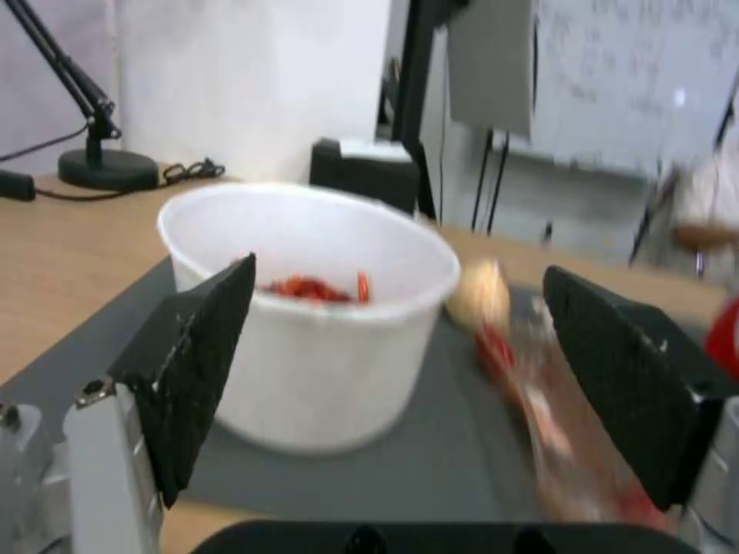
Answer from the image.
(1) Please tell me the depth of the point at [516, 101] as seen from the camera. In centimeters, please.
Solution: 166.9 centimeters
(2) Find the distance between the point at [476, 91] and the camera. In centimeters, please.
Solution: 181.5 centimeters
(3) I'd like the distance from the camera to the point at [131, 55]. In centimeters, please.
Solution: 73.9 centimeters
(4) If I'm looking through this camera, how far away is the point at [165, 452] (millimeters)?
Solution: 77 millimeters
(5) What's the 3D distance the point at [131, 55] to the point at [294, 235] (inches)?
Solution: 23.9 inches
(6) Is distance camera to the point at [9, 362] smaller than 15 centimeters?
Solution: No
